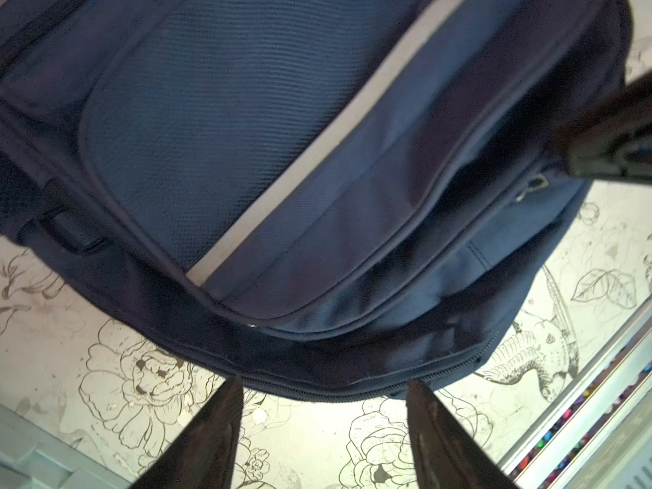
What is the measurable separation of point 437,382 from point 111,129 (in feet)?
0.685

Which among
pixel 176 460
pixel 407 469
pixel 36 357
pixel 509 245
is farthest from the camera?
pixel 407 469

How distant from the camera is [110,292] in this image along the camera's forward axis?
16.6 cm

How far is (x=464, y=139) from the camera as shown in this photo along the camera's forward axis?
0.111 metres

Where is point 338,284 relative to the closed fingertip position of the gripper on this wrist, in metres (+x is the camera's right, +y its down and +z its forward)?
(0.008, -0.031, 0.041)

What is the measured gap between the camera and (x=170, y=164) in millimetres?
134

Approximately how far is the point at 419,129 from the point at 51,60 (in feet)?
0.605

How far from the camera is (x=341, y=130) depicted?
4.99 inches

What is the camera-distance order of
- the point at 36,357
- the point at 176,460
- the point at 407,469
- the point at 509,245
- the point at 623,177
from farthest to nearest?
the point at 407,469, the point at 36,357, the point at 509,245, the point at 623,177, the point at 176,460

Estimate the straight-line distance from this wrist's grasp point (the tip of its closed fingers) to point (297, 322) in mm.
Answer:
56

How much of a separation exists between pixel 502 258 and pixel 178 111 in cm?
17.8

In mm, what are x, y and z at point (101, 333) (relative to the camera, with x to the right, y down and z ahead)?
(-169, 63, 207)

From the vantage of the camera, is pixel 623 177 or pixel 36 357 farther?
pixel 36 357

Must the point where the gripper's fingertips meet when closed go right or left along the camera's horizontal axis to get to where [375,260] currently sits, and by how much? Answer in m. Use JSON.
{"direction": "right", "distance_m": 0.025}

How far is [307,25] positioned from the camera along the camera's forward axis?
12.3 centimetres

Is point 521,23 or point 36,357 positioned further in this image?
point 36,357

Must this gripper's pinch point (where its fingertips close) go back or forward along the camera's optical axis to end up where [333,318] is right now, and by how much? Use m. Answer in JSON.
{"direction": "forward", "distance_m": 0.054}

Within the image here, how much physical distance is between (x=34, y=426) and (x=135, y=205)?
0.199 meters

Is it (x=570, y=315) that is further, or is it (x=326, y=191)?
(x=570, y=315)

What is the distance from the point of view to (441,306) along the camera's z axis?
15.2 centimetres

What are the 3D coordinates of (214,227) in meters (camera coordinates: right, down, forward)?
(-0.057, -0.008, 0.139)

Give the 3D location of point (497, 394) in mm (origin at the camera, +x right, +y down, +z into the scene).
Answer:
(151, 123, 245)

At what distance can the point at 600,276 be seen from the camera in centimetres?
25.0

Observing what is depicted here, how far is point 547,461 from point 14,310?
45.5cm

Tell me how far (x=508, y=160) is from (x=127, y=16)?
18.7 cm

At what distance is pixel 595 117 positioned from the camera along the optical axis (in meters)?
0.095

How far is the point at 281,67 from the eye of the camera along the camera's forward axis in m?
0.126
